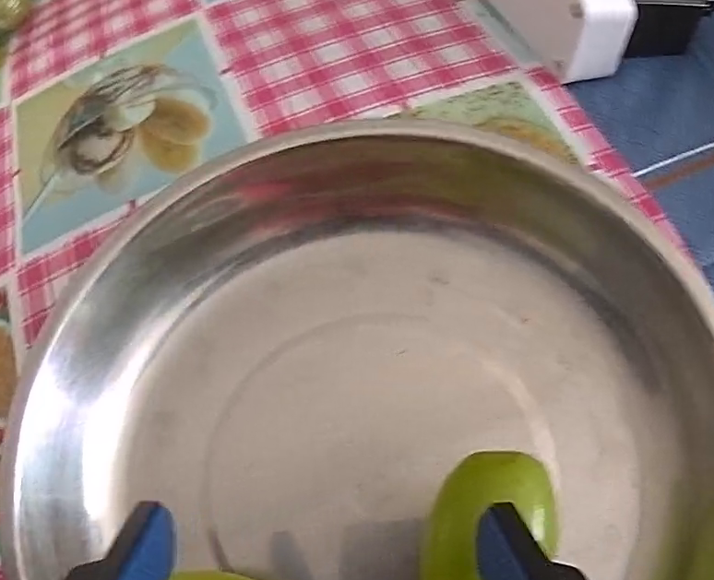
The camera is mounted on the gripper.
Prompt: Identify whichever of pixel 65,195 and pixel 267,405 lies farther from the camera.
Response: pixel 65,195

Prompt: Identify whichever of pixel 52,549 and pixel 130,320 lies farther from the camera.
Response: pixel 130,320

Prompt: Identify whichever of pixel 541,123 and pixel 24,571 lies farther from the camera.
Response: pixel 541,123

